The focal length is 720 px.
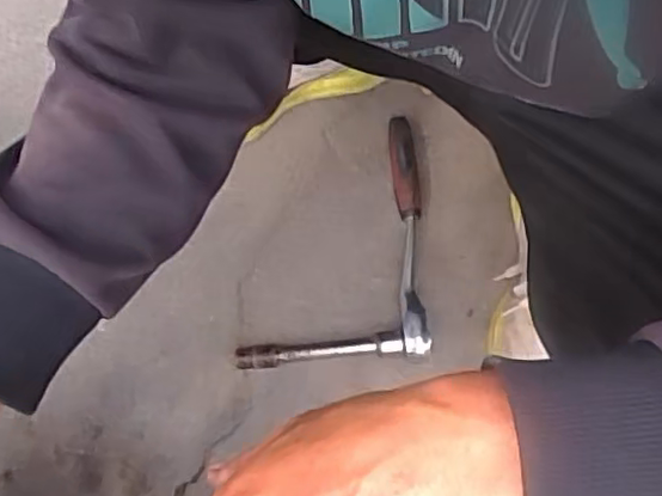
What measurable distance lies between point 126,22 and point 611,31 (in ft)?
0.700

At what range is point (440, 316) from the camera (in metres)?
0.684

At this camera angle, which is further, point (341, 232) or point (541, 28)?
point (341, 232)

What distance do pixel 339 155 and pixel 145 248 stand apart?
1.326ft

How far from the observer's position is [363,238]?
70.6cm

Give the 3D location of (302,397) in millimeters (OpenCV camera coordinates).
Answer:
(-26, 138, 659)

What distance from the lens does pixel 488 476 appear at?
22.9 cm

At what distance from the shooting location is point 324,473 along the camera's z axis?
9.94 inches

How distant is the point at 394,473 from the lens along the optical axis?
23.9 centimetres

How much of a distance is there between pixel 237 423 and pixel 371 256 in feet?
0.665

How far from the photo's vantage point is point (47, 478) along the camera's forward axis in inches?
24.76

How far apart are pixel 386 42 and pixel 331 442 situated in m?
0.213

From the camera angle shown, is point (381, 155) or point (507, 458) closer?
point (507, 458)

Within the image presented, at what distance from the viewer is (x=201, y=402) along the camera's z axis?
0.652m

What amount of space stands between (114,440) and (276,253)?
8.95 inches

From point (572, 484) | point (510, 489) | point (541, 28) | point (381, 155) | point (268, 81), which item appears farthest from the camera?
point (381, 155)

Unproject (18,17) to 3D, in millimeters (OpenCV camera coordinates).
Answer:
(-330, -244, 753)

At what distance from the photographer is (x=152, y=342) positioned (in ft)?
2.177

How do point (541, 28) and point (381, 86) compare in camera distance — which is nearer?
point (541, 28)

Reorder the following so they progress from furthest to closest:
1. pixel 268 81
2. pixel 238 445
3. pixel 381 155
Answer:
pixel 381 155 → pixel 238 445 → pixel 268 81

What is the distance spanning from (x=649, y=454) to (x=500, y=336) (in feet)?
1.440

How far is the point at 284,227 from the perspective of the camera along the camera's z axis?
70.8 centimetres

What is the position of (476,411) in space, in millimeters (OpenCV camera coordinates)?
(48, 54, 235)
